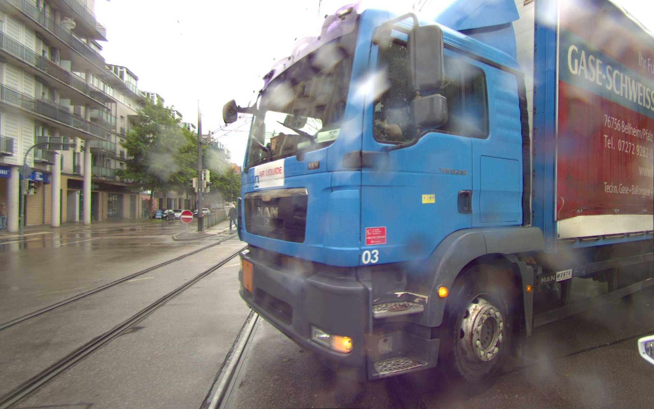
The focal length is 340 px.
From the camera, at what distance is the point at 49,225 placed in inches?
951

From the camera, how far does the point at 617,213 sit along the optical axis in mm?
4153

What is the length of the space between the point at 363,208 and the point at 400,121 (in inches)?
31.0

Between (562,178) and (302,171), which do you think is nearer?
(302,171)

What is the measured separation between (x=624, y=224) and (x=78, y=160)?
40559 mm

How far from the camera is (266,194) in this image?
10.1 ft

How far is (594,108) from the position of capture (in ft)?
11.0

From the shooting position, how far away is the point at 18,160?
2048 cm

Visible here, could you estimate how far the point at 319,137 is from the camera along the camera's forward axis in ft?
8.20

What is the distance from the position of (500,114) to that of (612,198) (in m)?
2.30

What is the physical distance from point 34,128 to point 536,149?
29010mm

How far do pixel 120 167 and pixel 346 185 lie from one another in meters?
40.9

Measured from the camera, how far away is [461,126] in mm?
2476

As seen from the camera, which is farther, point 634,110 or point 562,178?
point 634,110

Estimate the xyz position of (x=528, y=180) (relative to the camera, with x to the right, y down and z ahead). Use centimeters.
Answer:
(184, -23, 310)

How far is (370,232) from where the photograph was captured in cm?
217

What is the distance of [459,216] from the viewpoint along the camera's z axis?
8.81 feet

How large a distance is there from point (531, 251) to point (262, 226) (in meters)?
2.62

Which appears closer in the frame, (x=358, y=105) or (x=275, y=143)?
(x=358, y=105)

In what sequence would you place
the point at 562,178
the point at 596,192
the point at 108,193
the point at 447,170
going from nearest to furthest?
the point at 447,170 < the point at 562,178 < the point at 596,192 < the point at 108,193

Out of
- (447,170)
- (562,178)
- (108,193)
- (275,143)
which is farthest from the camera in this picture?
(108,193)

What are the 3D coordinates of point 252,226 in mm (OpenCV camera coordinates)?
(-795, 199, 3473)

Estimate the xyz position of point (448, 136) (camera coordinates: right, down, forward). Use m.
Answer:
(0.94, -0.53, 2.65)
